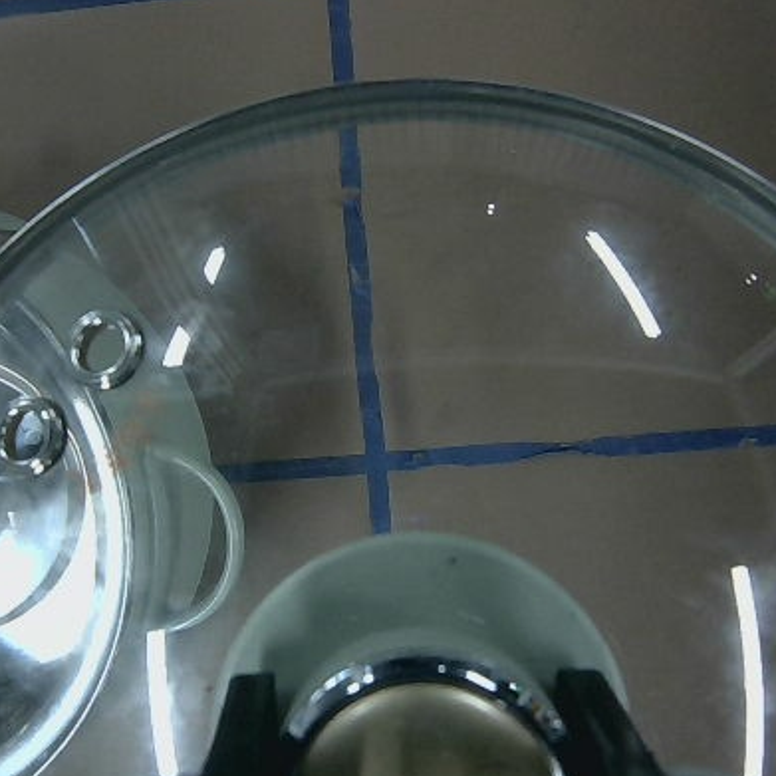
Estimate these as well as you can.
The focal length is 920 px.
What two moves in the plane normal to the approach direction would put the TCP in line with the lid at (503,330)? right: 62 mm, then up: 55 mm
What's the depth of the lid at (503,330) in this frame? about 439 mm
